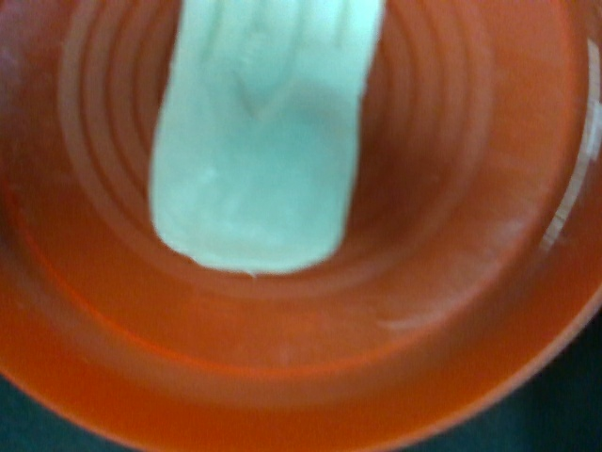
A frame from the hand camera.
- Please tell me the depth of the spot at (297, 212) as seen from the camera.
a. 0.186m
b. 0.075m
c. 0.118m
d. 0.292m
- c
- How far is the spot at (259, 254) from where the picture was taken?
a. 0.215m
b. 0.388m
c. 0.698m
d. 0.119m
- d
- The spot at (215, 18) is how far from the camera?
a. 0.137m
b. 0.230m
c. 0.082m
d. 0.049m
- a
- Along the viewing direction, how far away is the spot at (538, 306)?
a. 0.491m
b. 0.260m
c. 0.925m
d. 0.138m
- d
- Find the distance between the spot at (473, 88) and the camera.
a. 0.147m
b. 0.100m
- a
